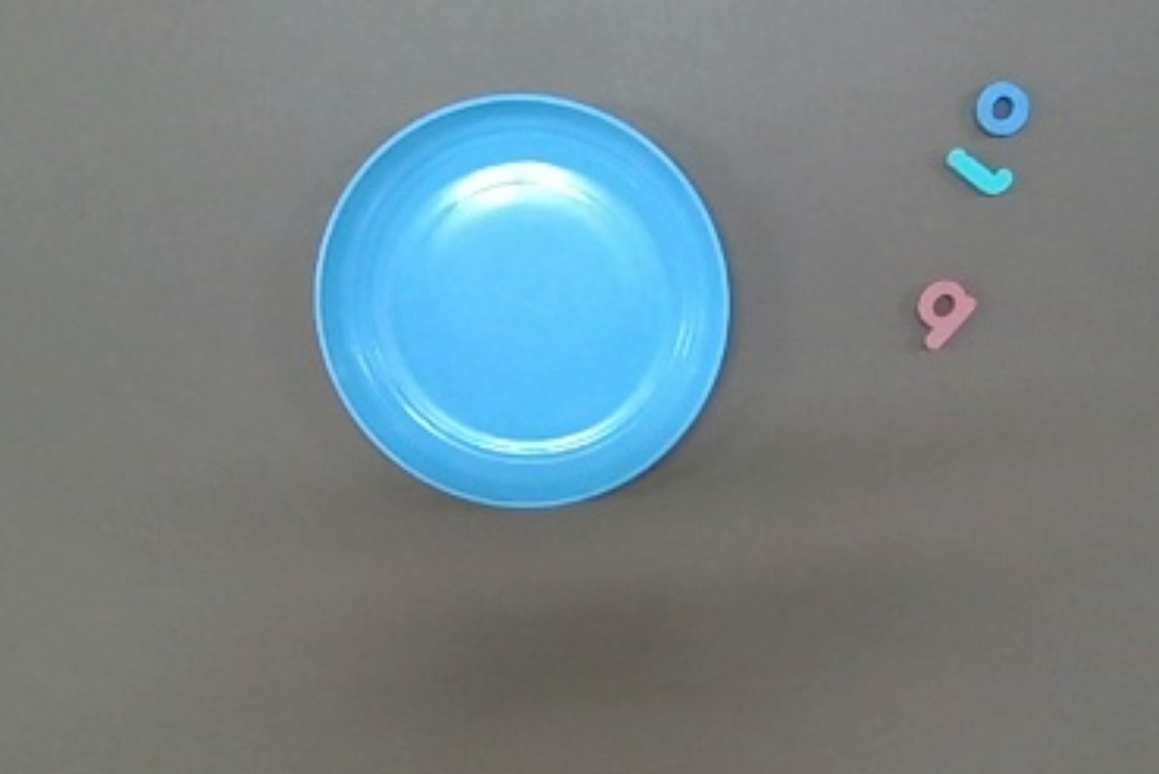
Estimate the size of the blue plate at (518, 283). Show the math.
Physical size ≈ 19.7 cm
Edges: (523, 95), (523, 506)
Size in pixels = 506 − 95 = 411 px
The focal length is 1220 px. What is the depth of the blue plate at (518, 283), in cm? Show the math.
Distance = focal length × physical size / size in pixels = 1220 × 19.7 / 411 = 58.5 cm
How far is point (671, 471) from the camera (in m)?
0.62
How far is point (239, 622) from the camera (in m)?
0.63
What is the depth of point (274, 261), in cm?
60.0
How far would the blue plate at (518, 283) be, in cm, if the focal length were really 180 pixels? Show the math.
Distance = focal length × physical size / size in pixels = 180 × 19.7 / 411 = 8.6 cm
